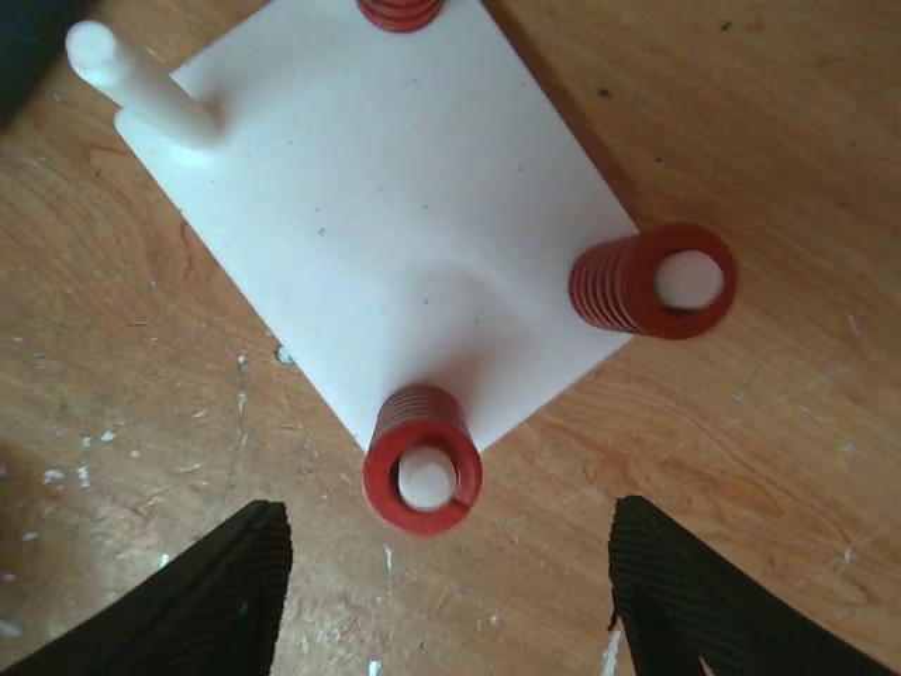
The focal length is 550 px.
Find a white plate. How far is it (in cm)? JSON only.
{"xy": [382, 211], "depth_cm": 18.0}
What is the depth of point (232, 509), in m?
0.20
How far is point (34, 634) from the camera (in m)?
0.19
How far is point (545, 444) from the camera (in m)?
0.20
